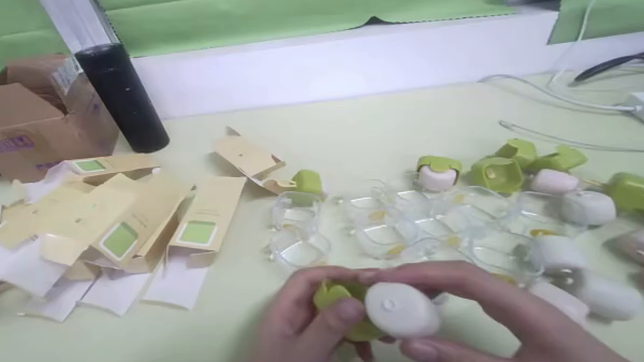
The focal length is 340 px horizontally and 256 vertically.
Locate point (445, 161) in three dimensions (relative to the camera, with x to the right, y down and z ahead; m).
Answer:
(0.132, -0.033, 0.427)

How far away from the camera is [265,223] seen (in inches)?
15.76

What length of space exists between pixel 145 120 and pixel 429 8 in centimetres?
54.7

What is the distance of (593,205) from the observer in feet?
1.27

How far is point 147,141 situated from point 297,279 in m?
0.37

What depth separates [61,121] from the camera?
1.249 ft

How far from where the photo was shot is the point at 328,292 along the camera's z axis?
0.26m

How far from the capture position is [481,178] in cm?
43.1

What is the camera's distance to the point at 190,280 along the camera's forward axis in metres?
0.35

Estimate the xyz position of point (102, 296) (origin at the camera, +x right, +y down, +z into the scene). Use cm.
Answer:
(-20.9, 14.5, 32.8)

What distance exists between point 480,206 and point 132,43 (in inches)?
24.79

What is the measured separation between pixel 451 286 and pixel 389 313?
0.04 metres

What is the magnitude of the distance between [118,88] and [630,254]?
1.872ft

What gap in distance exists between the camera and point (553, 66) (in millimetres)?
678

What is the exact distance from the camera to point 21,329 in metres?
0.30

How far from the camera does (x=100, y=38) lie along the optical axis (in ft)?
1.58

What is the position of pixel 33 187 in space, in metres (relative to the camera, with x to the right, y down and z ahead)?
(-0.347, 0.018, 0.365)
